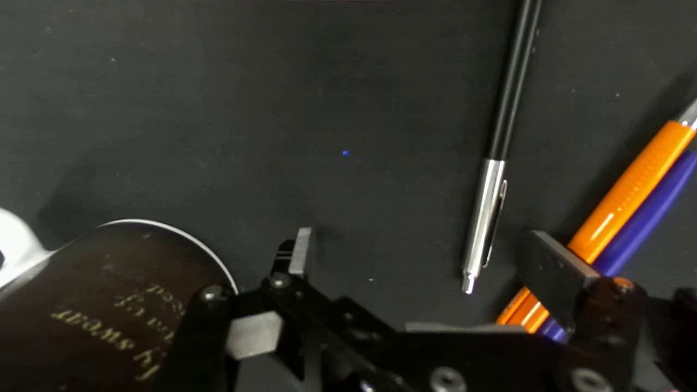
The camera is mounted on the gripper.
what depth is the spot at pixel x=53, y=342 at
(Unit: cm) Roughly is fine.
10

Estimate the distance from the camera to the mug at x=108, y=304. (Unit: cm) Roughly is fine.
12

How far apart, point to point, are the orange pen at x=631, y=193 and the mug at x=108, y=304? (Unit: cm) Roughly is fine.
18

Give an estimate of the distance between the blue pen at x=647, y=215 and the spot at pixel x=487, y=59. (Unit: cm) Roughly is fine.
9

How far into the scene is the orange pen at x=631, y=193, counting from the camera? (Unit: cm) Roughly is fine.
14

